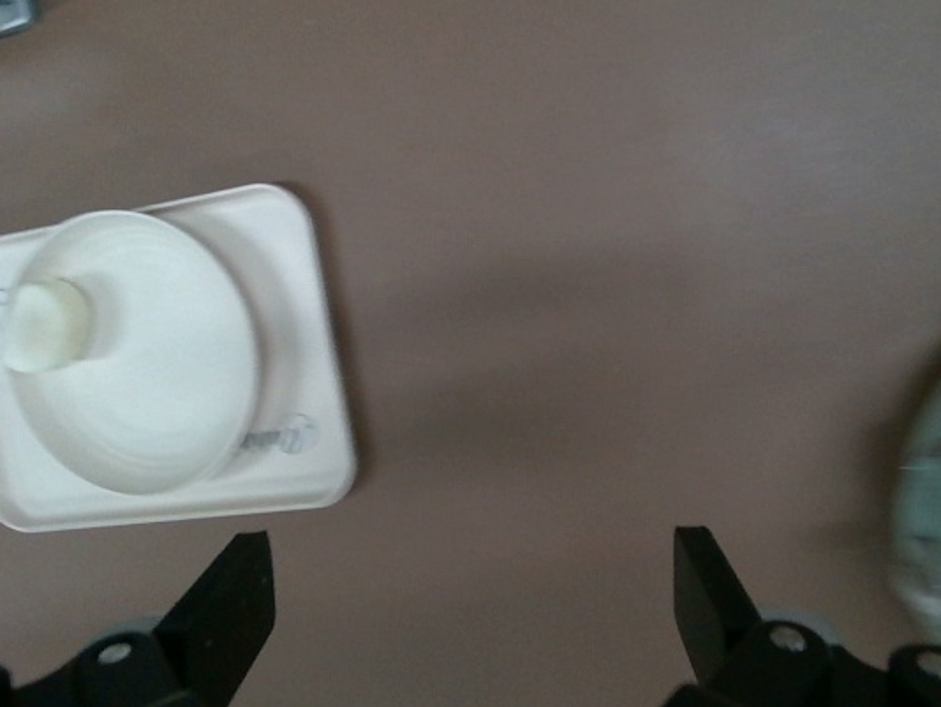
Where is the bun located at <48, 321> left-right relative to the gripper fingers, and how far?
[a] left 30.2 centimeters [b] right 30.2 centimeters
[a] left 30.2 centimeters

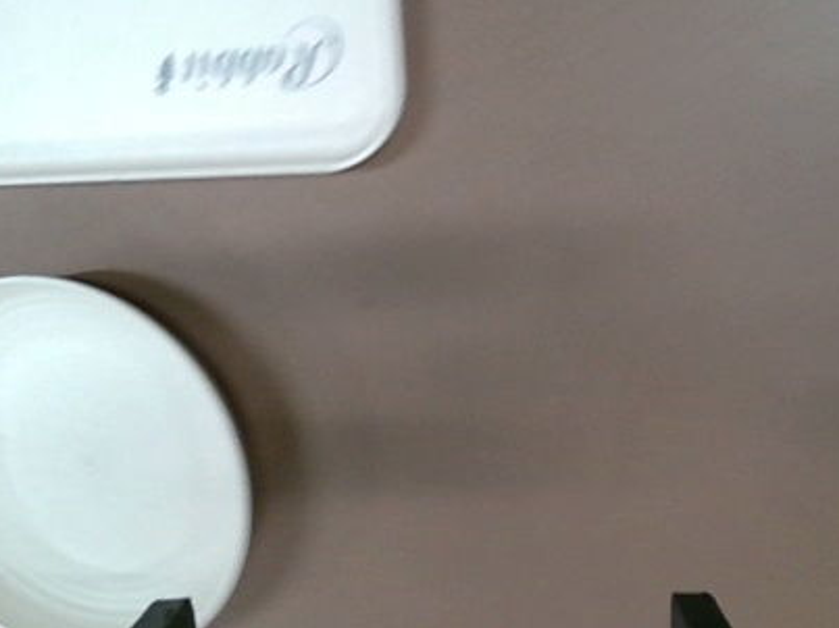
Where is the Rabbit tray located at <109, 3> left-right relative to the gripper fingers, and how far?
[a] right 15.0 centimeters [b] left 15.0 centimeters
[b] left 15.0 centimeters

